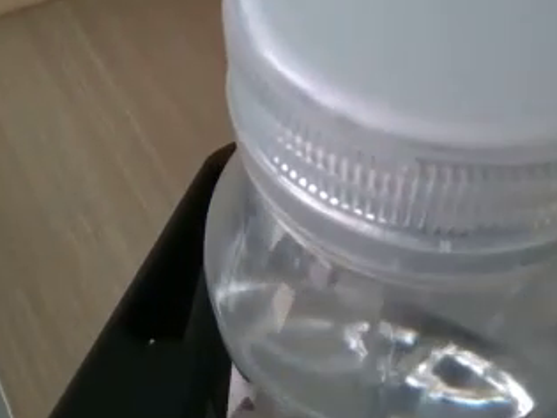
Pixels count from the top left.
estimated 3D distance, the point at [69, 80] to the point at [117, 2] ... 0.09 metres.
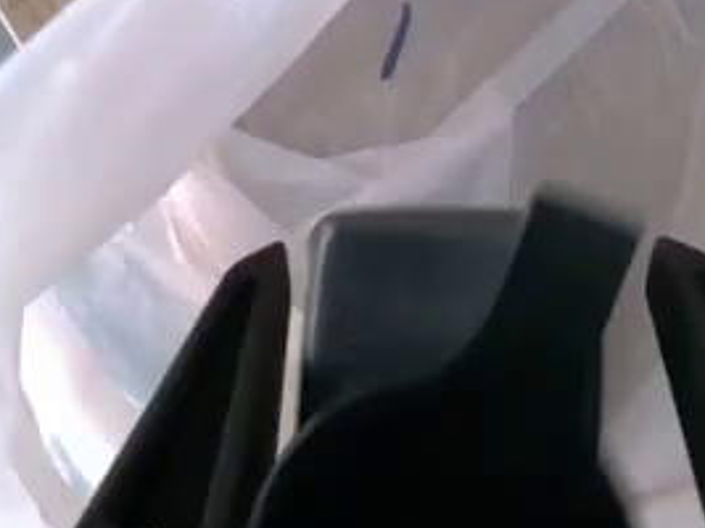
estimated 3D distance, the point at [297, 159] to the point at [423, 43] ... 0.04 metres.
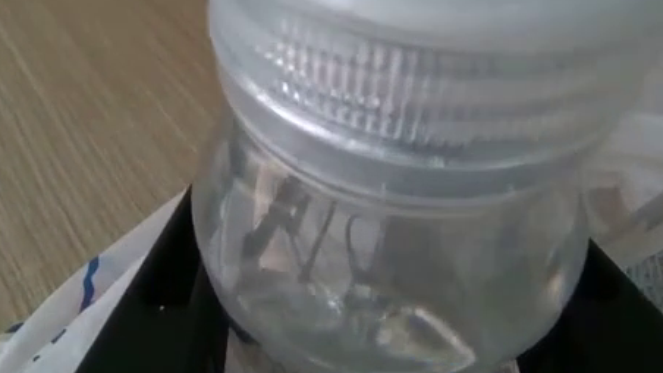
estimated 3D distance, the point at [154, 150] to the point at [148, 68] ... 0.05 metres.
